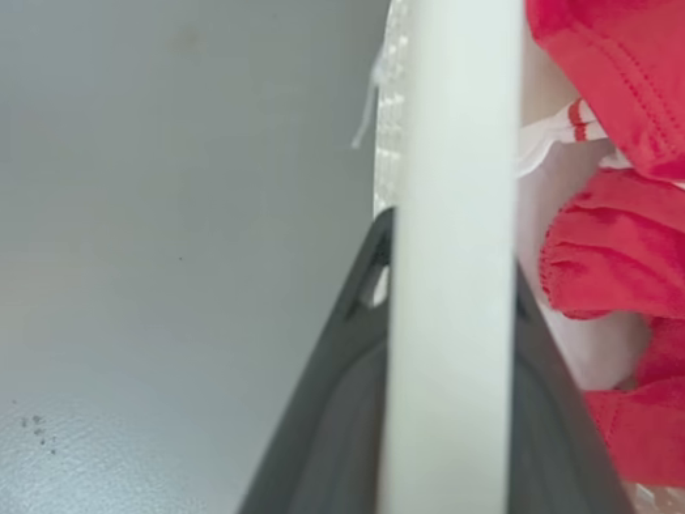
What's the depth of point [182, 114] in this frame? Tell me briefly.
Approximately 20.2 cm.
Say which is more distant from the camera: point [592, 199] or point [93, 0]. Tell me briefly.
It's point [93, 0].
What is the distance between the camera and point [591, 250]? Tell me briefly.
Around 18.1 cm.
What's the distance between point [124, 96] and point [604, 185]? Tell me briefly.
14.7 cm
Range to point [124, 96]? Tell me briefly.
I'd estimate 20.3 cm.
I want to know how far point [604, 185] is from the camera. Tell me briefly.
17.3 cm.
